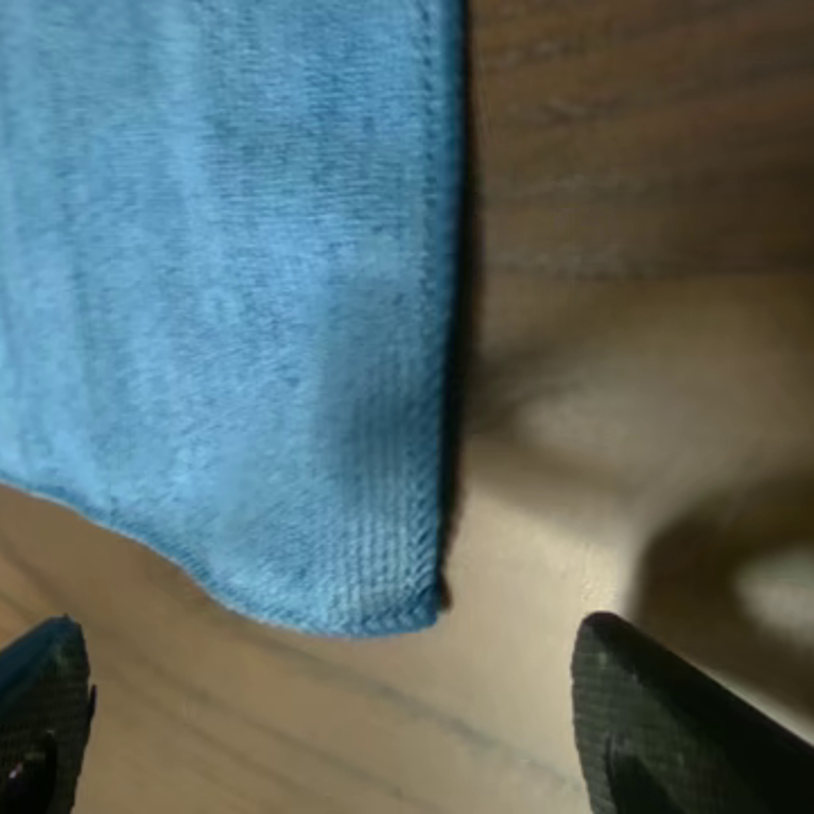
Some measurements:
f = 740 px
- distance left right from fingers to the blue cloth at (x=118, y=191)?
- Left: 41 millimeters
- Report the distance the blue cloth at (x=118, y=191) lies ahead of the fingertips along the gripper's heading.
- 78 millimeters
